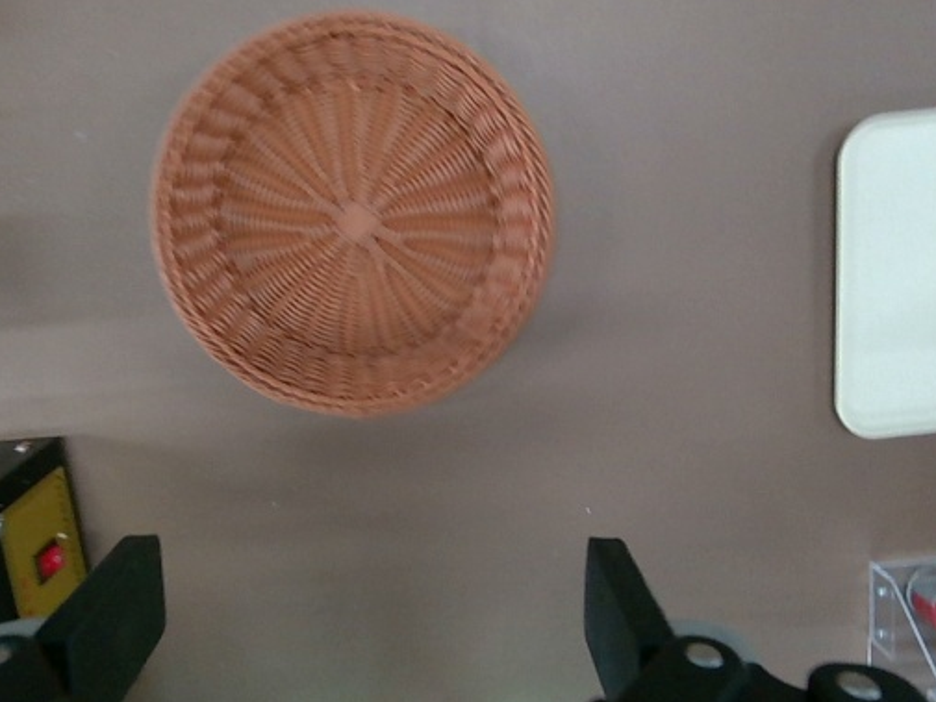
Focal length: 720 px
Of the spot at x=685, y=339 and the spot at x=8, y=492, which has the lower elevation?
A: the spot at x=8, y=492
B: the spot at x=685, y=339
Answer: B
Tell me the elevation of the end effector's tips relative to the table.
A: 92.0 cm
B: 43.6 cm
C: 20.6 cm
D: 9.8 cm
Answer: B
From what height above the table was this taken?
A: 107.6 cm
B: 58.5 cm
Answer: B
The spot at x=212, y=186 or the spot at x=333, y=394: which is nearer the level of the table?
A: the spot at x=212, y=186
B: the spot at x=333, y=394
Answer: A
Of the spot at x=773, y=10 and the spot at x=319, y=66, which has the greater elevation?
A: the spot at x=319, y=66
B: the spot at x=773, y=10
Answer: A
